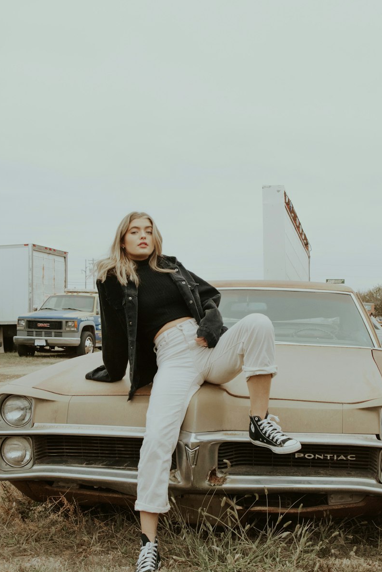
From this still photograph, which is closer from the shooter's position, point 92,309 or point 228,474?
point 228,474

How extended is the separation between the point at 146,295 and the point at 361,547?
164 centimetres

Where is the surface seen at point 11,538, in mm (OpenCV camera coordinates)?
(-885, 1243, 3041)

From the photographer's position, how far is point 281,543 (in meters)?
2.77

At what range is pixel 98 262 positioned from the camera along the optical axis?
10.8 feet

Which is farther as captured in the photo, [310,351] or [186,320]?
[310,351]

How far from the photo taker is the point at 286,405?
2.88m

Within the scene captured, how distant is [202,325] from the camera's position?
3.12 metres

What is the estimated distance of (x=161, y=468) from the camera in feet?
8.76

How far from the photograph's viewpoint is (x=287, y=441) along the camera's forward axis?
2.65m

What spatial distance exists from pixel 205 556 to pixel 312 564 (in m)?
0.47

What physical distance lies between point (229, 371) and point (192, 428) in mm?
368

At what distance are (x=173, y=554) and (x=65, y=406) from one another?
0.87 m

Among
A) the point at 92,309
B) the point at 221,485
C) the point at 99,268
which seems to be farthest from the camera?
the point at 92,309

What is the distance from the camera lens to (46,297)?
1967 cm

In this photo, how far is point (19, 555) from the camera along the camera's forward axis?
2.90m

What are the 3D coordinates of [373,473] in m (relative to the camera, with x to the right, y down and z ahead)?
(0.83, 0.86, 2.78)

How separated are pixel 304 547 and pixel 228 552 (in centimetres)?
35

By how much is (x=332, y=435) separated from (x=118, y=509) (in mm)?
1283

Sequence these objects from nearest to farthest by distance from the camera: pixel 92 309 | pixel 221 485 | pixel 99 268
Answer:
pixel 221 485 → pixel 99 268 → pixel 92 309

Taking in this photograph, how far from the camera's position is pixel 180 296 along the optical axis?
3.29m

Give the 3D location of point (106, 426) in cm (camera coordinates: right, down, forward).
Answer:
(-41, 68, 297)

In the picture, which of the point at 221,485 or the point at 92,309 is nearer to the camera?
the point at 221,485
